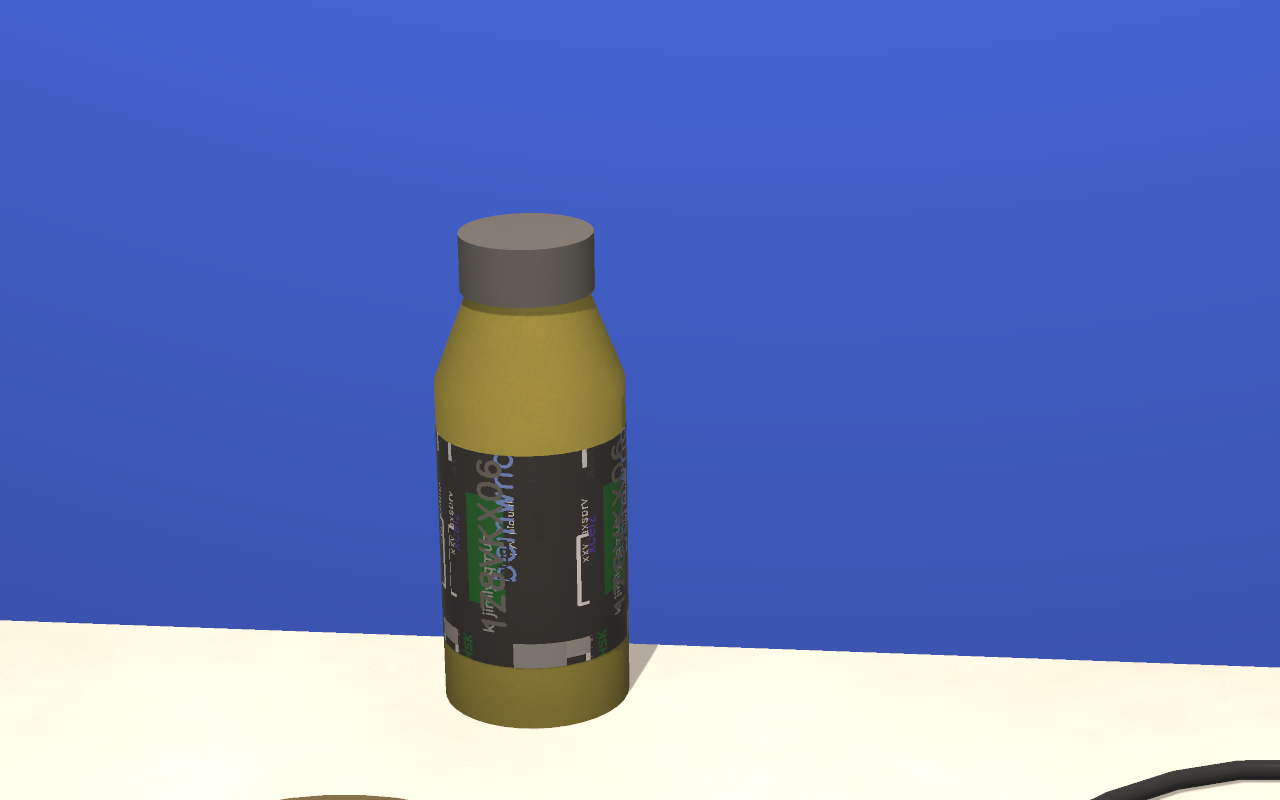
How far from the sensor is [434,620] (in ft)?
3.05

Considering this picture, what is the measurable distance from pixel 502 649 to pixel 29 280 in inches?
14.78

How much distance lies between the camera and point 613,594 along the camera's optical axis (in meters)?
0.59

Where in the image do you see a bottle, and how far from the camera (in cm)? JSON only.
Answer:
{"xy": [532, 481], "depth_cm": 57.5}

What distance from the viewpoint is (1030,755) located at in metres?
0.58

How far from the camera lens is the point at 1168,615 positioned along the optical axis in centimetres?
89.9

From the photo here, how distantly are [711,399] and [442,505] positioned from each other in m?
0.31

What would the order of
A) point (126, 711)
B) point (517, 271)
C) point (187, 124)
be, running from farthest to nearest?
1. point (187, 124)
2. point (126, 711)
3. point (517, 271)

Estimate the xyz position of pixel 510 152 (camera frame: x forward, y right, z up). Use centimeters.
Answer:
(87.1, -4.3, 8.2)

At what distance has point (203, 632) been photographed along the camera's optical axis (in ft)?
2.12

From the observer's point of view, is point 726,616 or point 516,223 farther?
point 726,616

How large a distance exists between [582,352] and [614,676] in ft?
0.26

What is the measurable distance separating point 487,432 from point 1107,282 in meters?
0.35

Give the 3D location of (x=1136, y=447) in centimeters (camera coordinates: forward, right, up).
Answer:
(88.0, 16.6, -1.6)

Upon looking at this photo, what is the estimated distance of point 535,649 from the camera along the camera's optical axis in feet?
1.93

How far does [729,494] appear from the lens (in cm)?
90.2

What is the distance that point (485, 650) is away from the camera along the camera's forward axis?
59.1 centimetres

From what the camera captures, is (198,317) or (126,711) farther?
(198,317)
